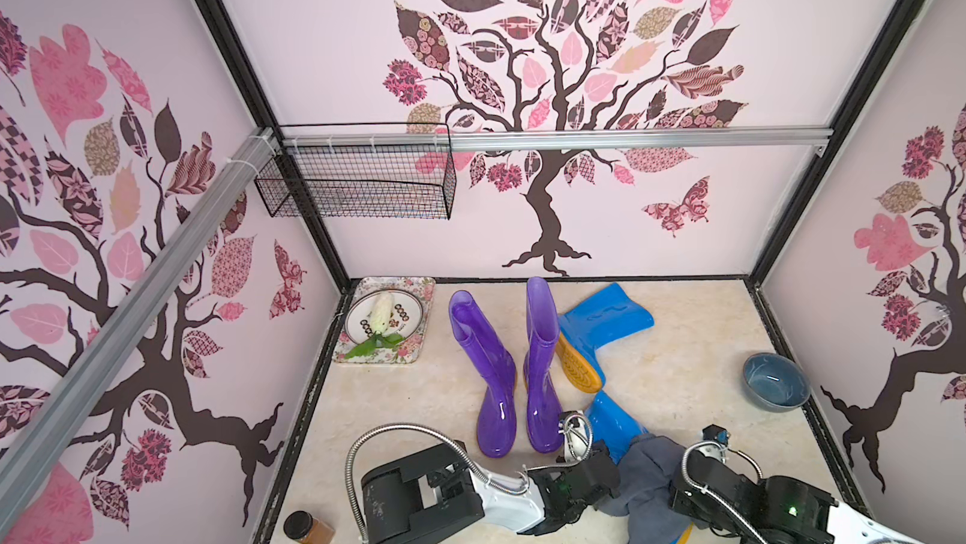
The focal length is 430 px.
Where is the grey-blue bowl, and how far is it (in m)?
(773, 382), 1.008 m
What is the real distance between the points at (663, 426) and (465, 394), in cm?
44.6
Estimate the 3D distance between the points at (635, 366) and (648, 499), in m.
0.36
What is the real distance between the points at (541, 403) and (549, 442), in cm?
8.0
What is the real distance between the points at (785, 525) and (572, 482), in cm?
28.6
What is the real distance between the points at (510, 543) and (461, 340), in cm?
38.5
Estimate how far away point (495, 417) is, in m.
0.90
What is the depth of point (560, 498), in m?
0.68
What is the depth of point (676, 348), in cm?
109.0
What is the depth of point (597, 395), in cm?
90.9
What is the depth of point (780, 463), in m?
0.89
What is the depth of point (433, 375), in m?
1.03
